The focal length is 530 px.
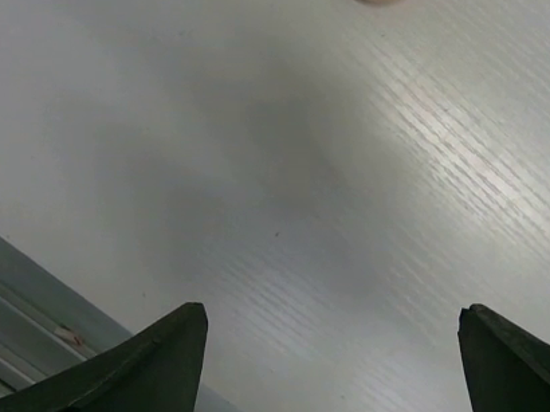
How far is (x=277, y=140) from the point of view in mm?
232

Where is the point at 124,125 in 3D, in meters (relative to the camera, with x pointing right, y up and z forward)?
(-0.065, 0.035, 0.241)

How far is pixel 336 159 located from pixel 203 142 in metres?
0.058

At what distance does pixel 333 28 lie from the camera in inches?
8.67

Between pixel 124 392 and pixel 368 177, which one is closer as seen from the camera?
pixel 124 392

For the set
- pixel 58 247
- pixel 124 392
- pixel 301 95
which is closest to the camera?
pixel 124 392

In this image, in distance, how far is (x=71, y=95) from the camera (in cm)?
24.2

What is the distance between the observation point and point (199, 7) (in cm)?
22.7

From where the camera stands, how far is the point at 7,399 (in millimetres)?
87

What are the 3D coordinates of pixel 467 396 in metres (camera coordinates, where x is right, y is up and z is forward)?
(0.093, -0.092, 0.241)

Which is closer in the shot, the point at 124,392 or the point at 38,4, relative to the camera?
the point at 124,392

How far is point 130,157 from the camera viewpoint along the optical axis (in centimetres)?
24.3

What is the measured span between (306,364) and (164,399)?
145 millimetres

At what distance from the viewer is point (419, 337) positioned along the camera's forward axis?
0.239 m

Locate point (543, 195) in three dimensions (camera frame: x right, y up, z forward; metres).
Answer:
(0.118, 0.005, 0.219)

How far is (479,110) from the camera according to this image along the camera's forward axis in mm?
217

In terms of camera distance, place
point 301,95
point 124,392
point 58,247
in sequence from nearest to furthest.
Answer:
point 124,392, point 301,95, point 58,247

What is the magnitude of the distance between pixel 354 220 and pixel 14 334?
17.4cm

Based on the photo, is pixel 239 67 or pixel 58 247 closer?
pixel 239 67

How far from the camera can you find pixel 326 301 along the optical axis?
0.242m

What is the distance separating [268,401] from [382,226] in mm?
104

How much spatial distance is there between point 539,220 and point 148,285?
0.594 ft

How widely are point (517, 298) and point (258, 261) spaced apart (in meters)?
0.120
